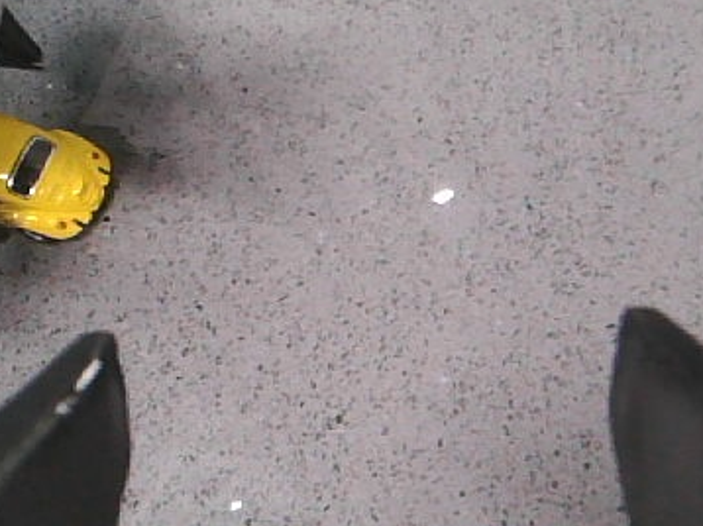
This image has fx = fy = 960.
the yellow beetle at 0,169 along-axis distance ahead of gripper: 0.265 m.
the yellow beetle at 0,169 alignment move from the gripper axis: Left: 0.151 m, down: 0.083 m.
